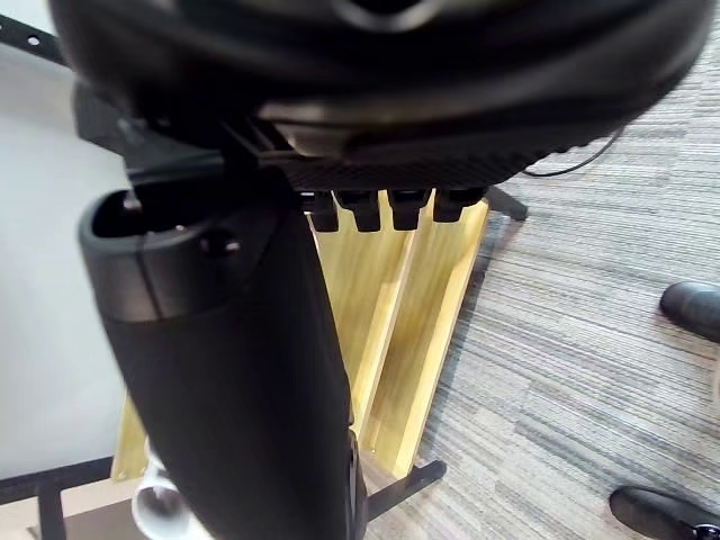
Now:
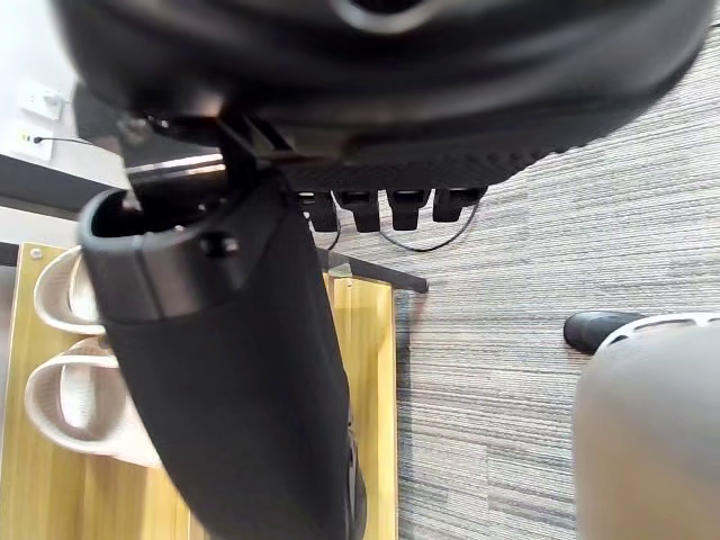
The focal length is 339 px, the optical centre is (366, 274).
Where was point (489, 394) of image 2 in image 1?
[553, 336]
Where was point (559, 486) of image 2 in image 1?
[590, 435]
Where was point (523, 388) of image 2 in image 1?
[591, 341]
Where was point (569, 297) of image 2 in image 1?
[685, 263]
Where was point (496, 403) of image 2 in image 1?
[556, 346]
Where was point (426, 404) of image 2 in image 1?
[485, 329]
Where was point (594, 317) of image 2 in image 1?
[704, 290]
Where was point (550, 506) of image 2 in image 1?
[574, 448]
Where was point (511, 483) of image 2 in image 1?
[543, 418]
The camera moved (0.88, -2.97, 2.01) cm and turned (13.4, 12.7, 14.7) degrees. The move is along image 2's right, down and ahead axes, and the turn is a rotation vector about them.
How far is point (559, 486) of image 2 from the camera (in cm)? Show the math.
Match in image 1: (590, 435)
Lens distortion: small
Corrected for the turn = (590, 435) rotated by (-13.4, -12.7, -14.7) degrees = (556, 459)
Shift in y = 459 − 486 = -27 px
Pixels from centre = 459 − 274 = 185 px
Depth = (focal length × move down − pixels from centre × move ahead) ÷ shift = (339 × (-2.97) − 185 × 2.01) ÷ (-27) = (-1006.83 − 371.85) ÷ (-27) = -1378.68 ÷ (-27) = 51.1 cm
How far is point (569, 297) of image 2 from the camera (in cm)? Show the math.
Match in image 1: (685, 263)
Lens distortion: small
Corrected for the turn = (685, 263) rotated by (-13.4, -12.7, -14.7) degrees = (564, 278)
Shift in y = 278 − 297 = -19 px
Pixels from centre = 278 − 274 = 4 px
Depth = (focal length × move down − pixels from centre × move ahead) ÷ shift = (339 × (-2.97) − 4 × 2.01) ÷ (-19) = (-1006.83 − 8.04) ÷ (-19) = -1014.87 ÷ (-19) = 53.4 cm
